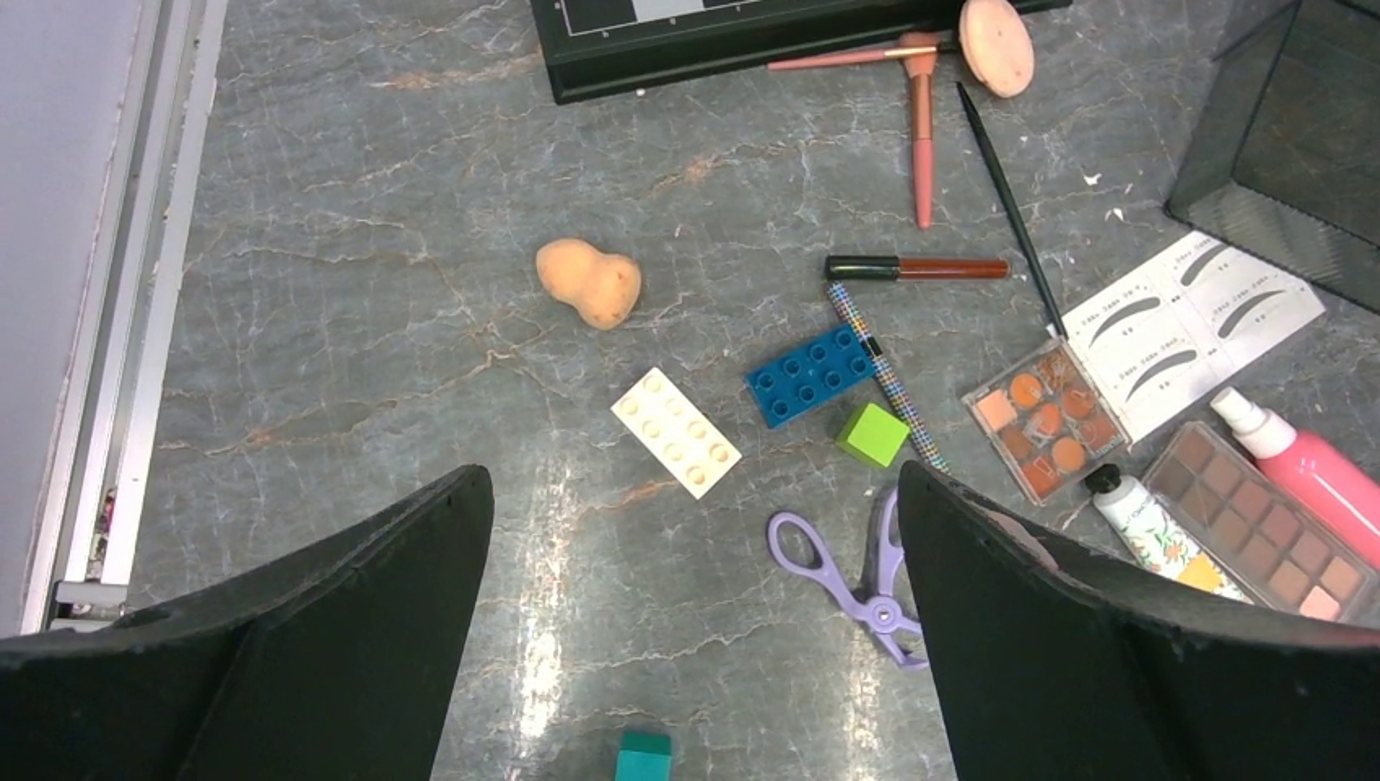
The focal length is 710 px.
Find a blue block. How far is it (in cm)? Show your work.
Location: (803, 381)
Edge pixels: (759, 402), (861, 348)
Size in pixels = √((861 − 759)² + (402 − 348)²) = 115 px
Actual size ≈ 6.2 cm
Distance = focal length × actual size / size in pixels = 710 × 6.2 / 115 = 38.3 cm
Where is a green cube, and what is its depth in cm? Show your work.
Location: (874, 431)
Edge pixels: (848, 420), (898, 451)
Size in pixels = √((898 − 848)² + (451 − 420)²) = 59 px
Actual size ≈ 2.9 cm
Distance = focal length × actual size / size in pixels = 710 × 2.9 / 59 = 34.9 cm
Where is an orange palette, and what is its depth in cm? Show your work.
Location: (1047, 422)
Edge pixels: (1012, 368), (1083, 476)
Size in pixels = √((1083 − 1012)² + (476 − 368)²) = 129 px
Actual size ≈ 6.9 cm
Distance = focal length × actual size / size in pixels = 710 × 6.9 / 129 = 38.0 cm
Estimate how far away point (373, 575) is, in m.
0.093
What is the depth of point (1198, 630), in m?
0.064
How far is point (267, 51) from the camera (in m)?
0.385
